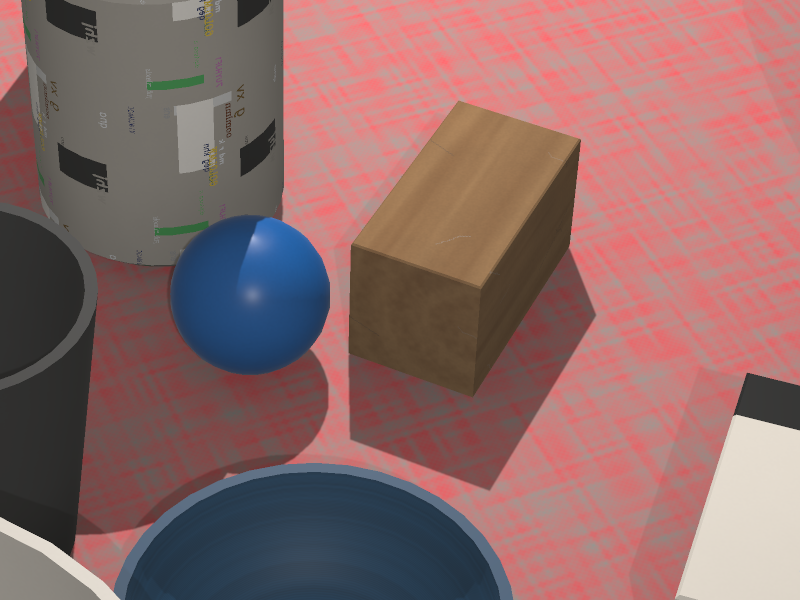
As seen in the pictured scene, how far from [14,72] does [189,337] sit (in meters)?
0.152

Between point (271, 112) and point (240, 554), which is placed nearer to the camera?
point (240, 554)

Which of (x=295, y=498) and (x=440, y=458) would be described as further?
(x=440, y=458)

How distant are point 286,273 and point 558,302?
0.296 feet

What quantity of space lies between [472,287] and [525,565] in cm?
7.3

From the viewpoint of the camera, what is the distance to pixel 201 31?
24.06 inches

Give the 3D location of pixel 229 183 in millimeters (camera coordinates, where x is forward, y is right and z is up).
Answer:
(651, -47, 32)

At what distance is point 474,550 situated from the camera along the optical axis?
560 mm

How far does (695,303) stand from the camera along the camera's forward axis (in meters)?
0.666

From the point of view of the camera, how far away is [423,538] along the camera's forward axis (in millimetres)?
572

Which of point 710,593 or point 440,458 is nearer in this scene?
point 710,593

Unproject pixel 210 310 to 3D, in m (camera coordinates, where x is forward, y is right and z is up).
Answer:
(0.613, -0.049, -0.003)

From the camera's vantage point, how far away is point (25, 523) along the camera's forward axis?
559 mm

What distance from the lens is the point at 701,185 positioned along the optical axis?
704mm

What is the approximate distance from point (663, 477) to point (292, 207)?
0.145 metres

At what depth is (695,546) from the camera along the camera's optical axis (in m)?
0.543

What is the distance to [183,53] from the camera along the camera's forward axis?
613 millimetres
